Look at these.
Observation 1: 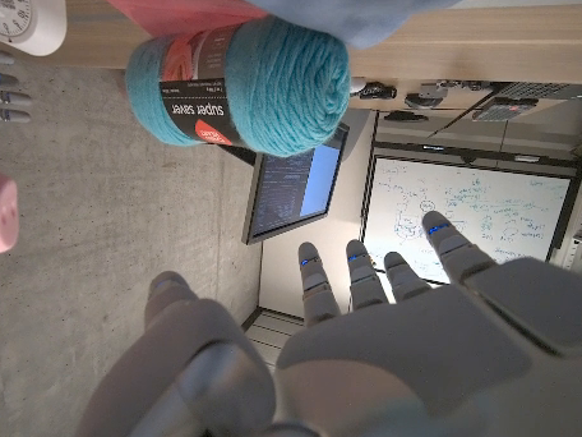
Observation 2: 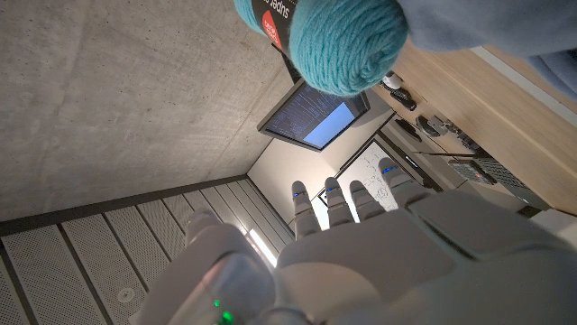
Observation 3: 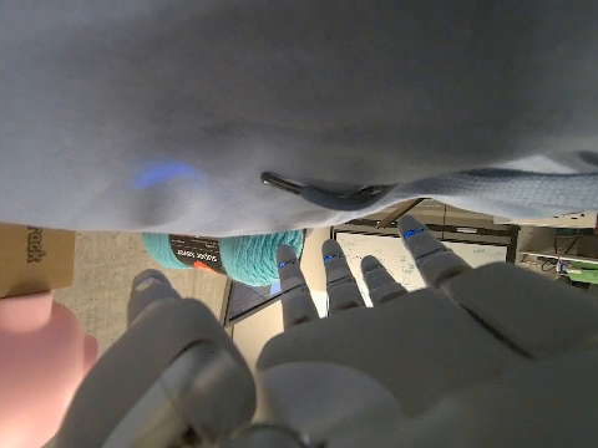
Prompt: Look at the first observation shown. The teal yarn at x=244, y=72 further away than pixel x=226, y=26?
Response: No

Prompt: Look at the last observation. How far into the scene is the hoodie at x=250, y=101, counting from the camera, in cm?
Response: 7.5 cm

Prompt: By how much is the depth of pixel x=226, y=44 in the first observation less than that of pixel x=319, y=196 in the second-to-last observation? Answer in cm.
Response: 192.6 cm

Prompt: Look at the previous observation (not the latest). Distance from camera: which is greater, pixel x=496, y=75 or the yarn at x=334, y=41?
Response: Pixel x=496, y=75

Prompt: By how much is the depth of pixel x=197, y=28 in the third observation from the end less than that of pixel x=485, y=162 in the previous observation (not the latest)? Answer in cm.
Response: 40.1 cm

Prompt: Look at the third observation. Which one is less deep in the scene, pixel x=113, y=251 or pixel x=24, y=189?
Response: Pixel x=24, y=189

